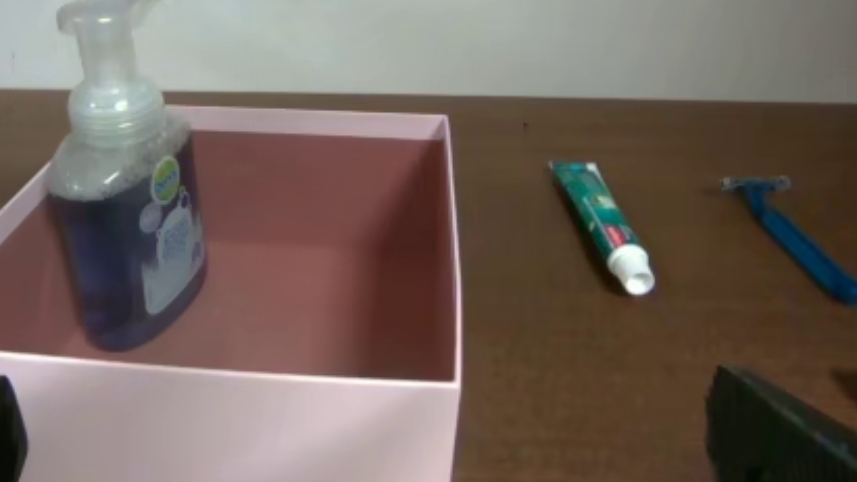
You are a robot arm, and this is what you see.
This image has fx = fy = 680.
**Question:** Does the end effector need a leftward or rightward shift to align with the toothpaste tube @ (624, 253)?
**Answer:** Pretty sure it's right.

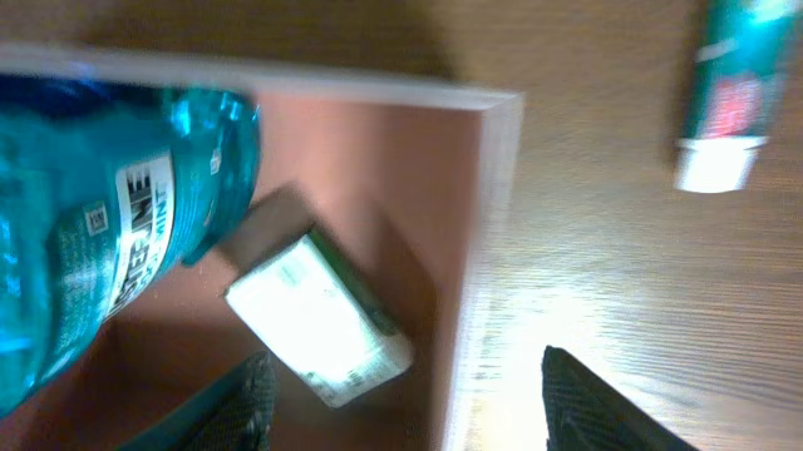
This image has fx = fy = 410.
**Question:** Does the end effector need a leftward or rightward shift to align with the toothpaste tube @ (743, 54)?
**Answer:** Pretty sure it's right.

